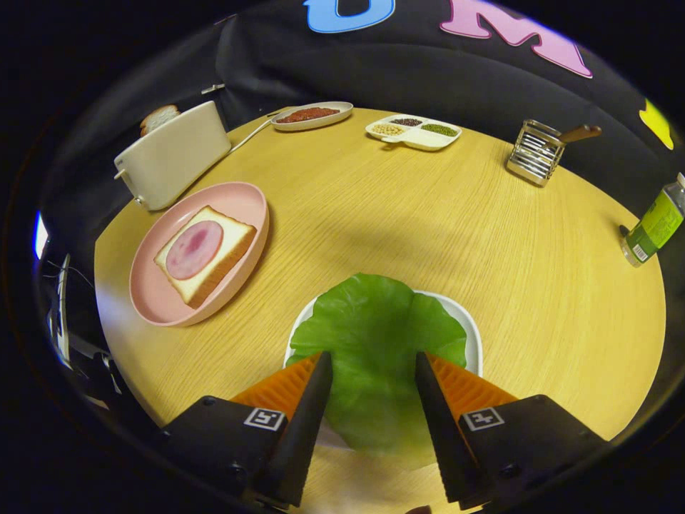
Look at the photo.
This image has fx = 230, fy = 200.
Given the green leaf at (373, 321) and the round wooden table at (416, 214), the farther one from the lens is the round wooden table.
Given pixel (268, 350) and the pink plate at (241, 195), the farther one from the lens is the pink plate at (241, 195).
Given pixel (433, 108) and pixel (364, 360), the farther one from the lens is pixel (433, 108).
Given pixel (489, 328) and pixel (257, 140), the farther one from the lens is pixel (257, 140).
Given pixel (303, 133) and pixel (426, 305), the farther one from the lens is pixel (303, 133).
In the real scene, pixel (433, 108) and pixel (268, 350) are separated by 63.6 cm, point to point.
